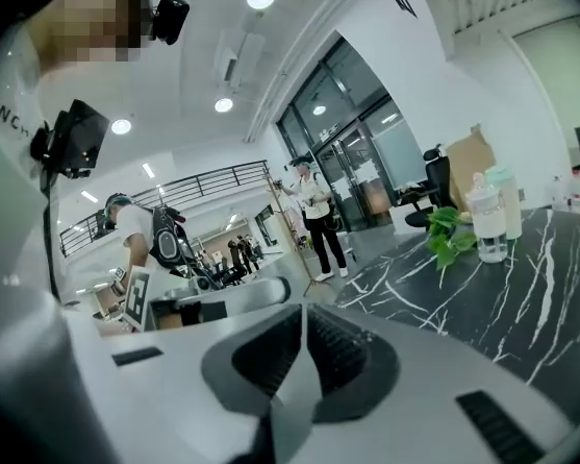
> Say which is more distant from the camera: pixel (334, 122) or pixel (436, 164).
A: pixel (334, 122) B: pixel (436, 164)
A
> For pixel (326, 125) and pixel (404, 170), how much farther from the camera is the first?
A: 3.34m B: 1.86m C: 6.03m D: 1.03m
D
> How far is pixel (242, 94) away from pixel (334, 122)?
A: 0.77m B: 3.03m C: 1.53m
B
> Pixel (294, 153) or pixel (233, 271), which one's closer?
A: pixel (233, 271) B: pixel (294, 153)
A
